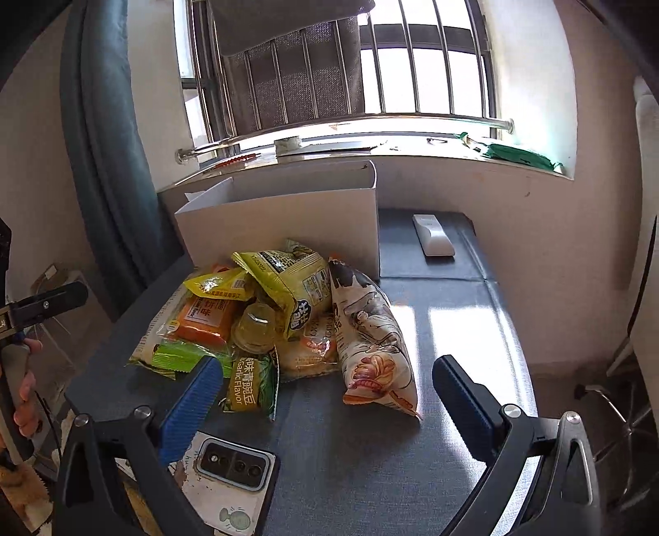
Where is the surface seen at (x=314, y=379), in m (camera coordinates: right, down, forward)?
(-0.009, 0.084, 0.215)

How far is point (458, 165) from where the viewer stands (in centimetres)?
42.2

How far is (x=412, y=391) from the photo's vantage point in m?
0.166

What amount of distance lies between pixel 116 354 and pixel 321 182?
449 mm

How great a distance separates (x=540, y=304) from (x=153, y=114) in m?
1.391

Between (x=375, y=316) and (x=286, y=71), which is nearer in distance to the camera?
(x=375, y=316)

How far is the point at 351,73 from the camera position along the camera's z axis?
0.678 meters

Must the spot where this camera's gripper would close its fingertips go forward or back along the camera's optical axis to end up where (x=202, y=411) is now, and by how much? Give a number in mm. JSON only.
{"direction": "back", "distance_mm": 46}

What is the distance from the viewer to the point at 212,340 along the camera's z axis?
209 millimetres

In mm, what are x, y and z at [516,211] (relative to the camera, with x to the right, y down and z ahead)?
(428, -164, 427)

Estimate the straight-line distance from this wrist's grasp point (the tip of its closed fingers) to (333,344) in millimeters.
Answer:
95

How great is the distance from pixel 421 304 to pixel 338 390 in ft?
0.452

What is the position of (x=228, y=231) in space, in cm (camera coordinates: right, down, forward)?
(-12.7, -7.1, 31.5)

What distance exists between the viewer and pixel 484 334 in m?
0.221

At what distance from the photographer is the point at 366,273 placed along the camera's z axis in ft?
1.042

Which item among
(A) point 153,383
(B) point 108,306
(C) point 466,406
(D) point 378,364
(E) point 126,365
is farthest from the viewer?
(B) point 108,306

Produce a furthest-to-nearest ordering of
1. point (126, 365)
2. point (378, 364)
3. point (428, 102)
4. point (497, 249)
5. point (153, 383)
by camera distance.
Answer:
1. point (428, 102)
2. point (497, 249)
3. point (126, 365)
4. point (153, 383)
5. point (378, 364)

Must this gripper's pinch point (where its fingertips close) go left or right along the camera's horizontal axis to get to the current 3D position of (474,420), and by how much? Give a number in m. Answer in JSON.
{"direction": "right", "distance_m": 0.049}

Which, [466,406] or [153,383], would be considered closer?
[466,406]

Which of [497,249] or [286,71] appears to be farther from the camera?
[286,71]

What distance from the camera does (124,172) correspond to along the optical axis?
49.8 centimetres

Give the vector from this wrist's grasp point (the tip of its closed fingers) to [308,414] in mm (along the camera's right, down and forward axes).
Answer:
(-14, 69, 58)

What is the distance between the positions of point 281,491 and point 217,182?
26.24 inches

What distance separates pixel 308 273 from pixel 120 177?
0.690 meters

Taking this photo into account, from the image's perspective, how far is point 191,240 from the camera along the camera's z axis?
1.111 ft

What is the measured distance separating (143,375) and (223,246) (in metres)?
0.203

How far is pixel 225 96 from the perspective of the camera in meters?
0.818
